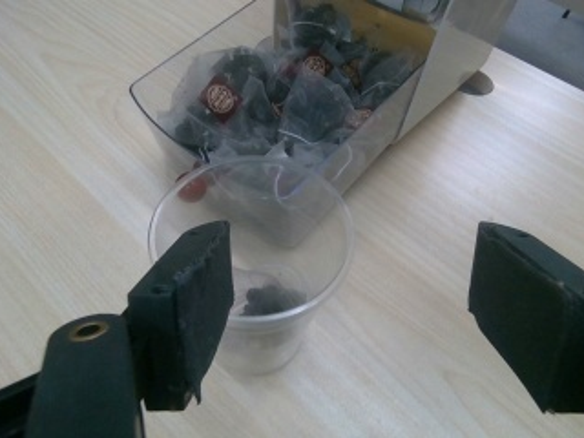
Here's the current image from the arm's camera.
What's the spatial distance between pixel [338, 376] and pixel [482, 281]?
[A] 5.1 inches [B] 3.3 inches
A
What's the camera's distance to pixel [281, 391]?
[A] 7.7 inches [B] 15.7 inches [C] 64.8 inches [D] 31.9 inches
A
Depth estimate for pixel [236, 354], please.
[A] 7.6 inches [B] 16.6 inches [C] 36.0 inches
A
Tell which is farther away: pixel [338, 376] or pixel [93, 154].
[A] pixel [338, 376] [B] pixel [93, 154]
B
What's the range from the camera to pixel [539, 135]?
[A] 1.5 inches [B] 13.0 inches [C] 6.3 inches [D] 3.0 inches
B
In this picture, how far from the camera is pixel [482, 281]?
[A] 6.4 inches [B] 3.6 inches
B
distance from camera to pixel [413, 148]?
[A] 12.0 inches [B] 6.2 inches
A
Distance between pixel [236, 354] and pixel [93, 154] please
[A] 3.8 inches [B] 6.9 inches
B
